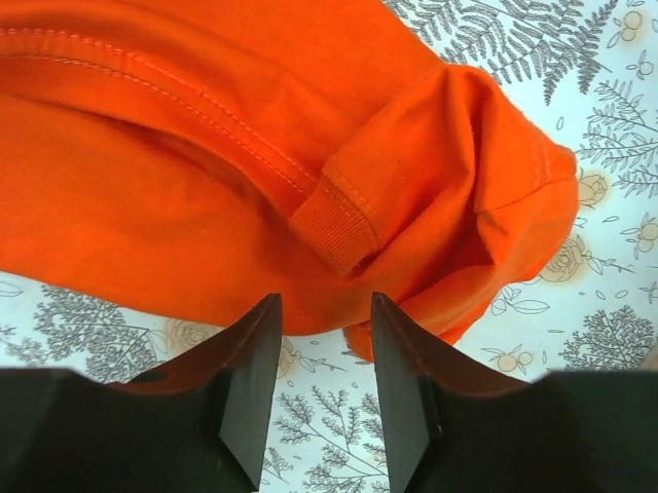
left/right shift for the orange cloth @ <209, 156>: Left by 2 inches.
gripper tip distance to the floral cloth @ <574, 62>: 7 inches.
